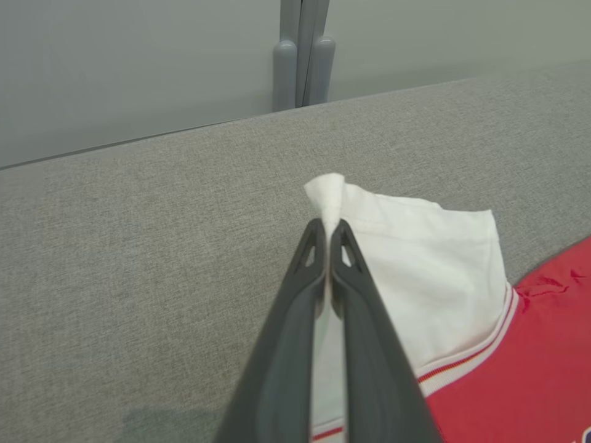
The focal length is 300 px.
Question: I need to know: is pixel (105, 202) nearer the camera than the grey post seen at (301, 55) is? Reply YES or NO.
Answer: YES

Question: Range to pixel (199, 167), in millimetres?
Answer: roughly 222 millimetres

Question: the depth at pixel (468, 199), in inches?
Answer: roughly 8.7 inches

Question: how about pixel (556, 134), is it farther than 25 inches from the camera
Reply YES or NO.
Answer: NO

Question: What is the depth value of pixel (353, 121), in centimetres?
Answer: roughly 25.8 centimetres

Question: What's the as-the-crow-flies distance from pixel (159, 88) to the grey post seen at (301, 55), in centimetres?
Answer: roughly 23.4 centimetres

